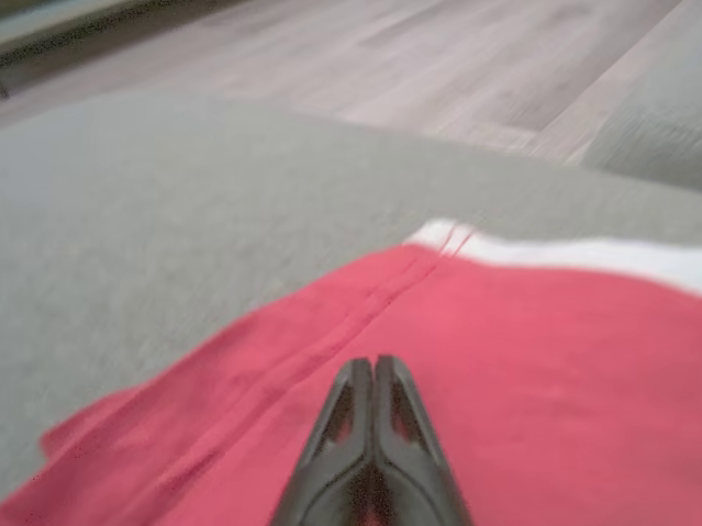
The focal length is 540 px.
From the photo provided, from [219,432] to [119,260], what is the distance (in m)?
0.125

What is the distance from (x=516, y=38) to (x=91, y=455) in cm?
166.7

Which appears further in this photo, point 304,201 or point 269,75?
point 269,75

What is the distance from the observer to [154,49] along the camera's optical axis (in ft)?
6.225

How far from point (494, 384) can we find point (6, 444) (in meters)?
0.144

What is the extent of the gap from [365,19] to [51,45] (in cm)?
117.2

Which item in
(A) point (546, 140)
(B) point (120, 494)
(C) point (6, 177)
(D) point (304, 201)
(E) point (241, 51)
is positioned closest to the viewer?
(B) point (120, 494)

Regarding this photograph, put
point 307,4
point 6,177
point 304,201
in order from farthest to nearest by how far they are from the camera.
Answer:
point 307,4 → point 6,177 → point 304,201

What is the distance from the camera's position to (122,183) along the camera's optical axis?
11.67 inches

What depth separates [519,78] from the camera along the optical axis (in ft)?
4.380

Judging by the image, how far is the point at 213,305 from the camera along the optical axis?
0.196m

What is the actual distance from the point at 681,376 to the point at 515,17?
180.2 centimetres

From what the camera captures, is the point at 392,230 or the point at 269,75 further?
the point at 269,75

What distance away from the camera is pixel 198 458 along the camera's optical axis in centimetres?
12.5

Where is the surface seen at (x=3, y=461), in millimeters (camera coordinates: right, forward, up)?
(-101, 152, -58)

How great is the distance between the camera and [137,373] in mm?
173

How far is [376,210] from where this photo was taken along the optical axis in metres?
0.240

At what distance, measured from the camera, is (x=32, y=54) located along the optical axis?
205.1 cm

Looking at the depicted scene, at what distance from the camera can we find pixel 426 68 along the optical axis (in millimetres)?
1458

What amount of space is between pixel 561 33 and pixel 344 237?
157.7 centimetres

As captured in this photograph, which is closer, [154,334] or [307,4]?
[154,334]

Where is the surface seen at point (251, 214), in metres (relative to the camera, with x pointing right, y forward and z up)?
(-0.045, 0.249, 0.021)

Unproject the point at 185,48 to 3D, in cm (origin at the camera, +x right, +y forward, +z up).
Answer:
(-53.4, 185.5, 68.6)
